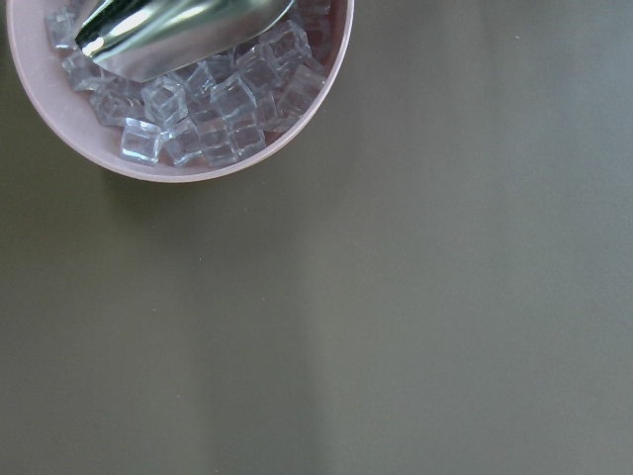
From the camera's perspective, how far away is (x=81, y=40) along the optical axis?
10.55 inches

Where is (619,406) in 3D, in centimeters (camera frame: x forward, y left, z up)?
(32.7, -21.7, -12.2)

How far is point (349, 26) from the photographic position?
245 mm

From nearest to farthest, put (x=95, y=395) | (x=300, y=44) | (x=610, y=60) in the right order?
1. (x=300, y=44)
2. (x=610, y=60)
3. (x=95, y=395)

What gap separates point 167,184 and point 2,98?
15.3 cm

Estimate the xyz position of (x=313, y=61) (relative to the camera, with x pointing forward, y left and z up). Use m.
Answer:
(0.284, 0.003, 0.108)

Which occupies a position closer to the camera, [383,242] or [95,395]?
[383,242]

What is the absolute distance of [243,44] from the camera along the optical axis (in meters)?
0.287

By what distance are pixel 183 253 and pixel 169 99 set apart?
117 mm

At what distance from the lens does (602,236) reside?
32.5cm

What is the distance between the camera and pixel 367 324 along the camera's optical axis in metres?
0.341

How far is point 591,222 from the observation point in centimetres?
32.5

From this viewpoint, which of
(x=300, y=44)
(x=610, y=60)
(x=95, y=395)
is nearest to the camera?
(x=300, y=44)

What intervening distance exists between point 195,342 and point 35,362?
0.437ft

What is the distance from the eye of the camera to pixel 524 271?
330 mm

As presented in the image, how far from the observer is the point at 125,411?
1.176 feet

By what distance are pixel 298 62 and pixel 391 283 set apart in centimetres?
16.6

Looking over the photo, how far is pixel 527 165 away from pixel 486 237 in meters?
0.059

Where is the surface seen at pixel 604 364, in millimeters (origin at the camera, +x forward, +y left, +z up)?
(327, -206, -92)

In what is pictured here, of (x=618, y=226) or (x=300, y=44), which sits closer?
(x=300, y=44)

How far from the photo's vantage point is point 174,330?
1.159 ft

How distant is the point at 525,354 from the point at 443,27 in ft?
0.802
